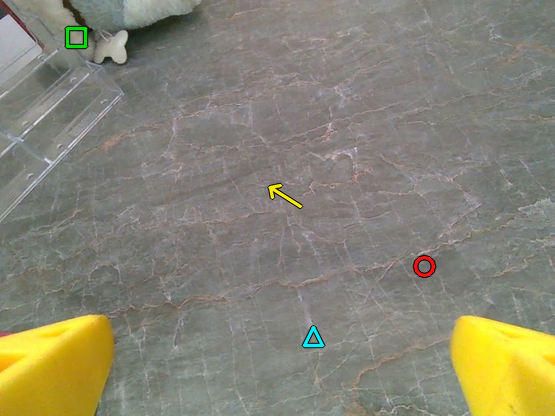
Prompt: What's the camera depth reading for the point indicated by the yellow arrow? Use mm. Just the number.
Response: 246

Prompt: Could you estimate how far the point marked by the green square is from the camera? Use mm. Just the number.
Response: 352

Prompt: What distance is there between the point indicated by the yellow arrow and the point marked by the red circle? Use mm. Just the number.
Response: 114

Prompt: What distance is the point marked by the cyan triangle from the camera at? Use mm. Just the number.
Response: 186

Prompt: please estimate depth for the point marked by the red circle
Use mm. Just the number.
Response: 196

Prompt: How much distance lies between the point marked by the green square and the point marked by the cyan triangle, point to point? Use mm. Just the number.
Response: 378

